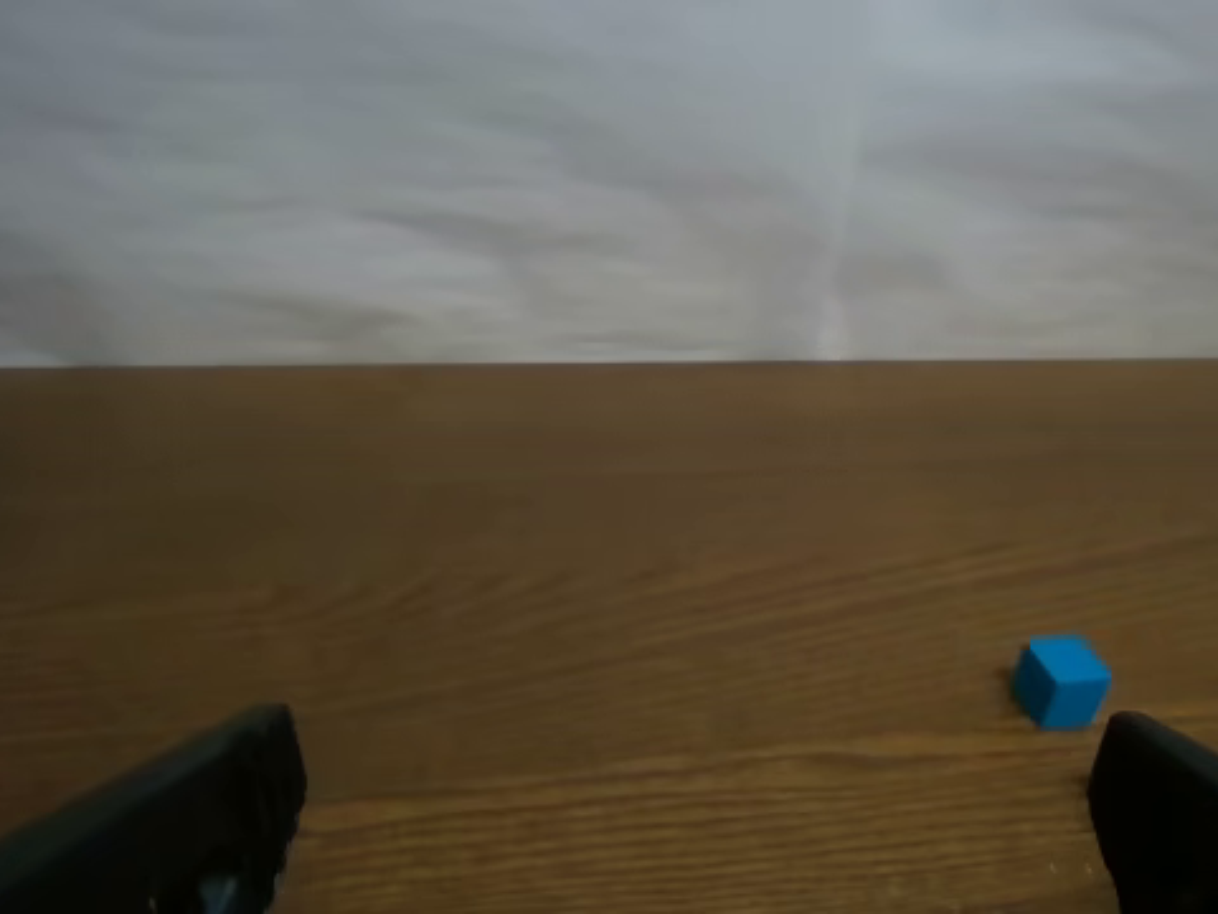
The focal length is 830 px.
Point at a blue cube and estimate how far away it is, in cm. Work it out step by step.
Position in the image: (1061, 684)
Edges: (1061, 635), (1061, 729)
Size in pixels = 729 - 635 = 94 px
Actual size ~ 3.9 cm
Depth = focal length * actual size / size in pixels = 830 * 3.9 / 94 = 34.4 cm
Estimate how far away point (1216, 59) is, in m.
0.61
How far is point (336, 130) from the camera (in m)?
0.53
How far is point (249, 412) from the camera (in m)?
0.53
